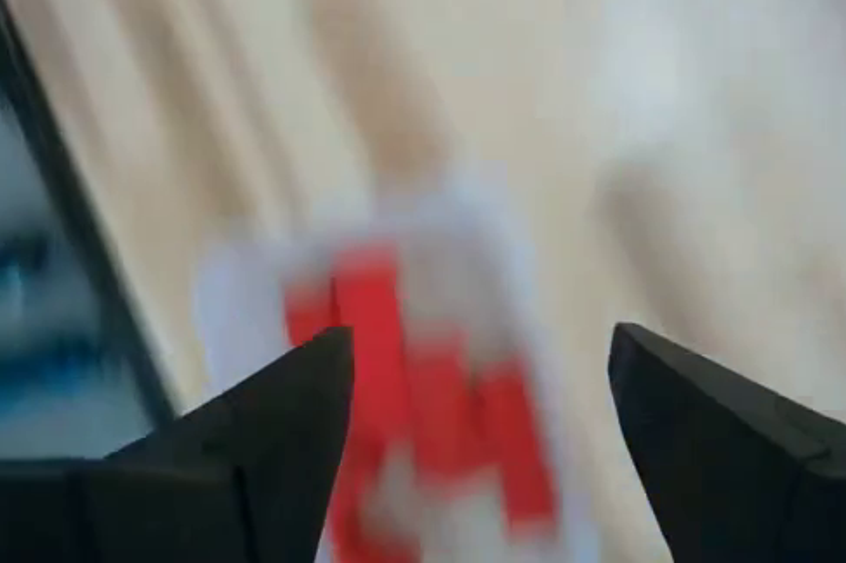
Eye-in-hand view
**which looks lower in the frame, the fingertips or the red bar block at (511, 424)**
The red bar block at (511, 424)

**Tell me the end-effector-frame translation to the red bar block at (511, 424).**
1.1 inches right, 4.5 inches down and 4.9 inches forward

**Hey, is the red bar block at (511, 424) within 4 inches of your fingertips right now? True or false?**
False

